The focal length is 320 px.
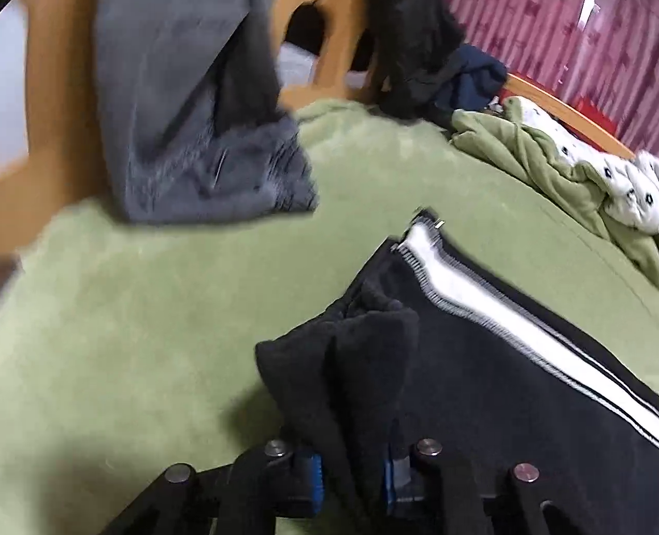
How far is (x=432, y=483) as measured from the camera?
62 millimetres

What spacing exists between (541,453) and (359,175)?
13.42 inches

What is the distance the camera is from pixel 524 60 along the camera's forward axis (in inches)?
60.54

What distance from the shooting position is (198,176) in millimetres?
273

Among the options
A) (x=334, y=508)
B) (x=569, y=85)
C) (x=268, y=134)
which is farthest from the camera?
(x=569, y=85)

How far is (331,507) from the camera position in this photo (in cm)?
9.8

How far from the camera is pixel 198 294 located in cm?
17.4

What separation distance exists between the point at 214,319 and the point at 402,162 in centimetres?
38.5

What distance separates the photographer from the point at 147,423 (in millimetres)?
109

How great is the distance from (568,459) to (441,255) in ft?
0.55

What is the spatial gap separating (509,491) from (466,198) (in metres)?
0.42

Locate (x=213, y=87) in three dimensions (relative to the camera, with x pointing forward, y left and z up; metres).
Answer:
(0.281, 0.122, 0.192)

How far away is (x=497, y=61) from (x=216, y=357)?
1.05 metres

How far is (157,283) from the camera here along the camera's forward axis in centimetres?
17.1

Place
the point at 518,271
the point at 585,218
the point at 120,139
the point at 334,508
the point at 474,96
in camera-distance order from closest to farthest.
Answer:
the point at 334,508
the point at 120,139
the point at 518,271
the point at 585,218
the point at 474,96

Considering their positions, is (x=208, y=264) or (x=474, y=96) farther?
(x=474, y=96)

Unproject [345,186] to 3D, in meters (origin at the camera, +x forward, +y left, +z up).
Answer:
(0.342, -0.016, 0.089)

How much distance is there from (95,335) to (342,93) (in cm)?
66.6

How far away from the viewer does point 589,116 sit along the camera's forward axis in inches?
55.09

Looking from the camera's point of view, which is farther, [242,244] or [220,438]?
[242,244]

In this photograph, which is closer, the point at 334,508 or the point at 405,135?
the point at 334,508

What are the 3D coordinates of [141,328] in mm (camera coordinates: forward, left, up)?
(144, 99, -29)

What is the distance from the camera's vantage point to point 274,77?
29.0 centimetres
